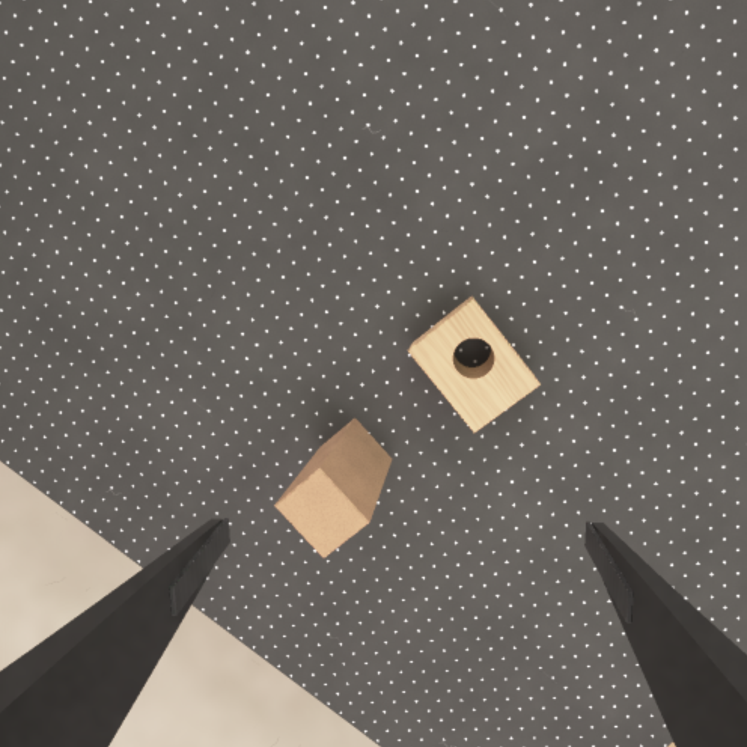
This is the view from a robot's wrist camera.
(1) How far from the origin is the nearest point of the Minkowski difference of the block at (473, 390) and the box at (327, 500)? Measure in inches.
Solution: 2.4
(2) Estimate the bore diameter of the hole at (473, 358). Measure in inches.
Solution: 0.9
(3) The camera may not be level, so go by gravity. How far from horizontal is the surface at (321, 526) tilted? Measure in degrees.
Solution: 0
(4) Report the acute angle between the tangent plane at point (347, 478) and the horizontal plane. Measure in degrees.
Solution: 90
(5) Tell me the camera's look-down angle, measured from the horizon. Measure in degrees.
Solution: 74
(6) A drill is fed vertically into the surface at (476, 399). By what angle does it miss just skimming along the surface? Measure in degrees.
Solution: 90
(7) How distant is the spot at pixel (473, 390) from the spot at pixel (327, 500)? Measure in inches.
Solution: 3.9
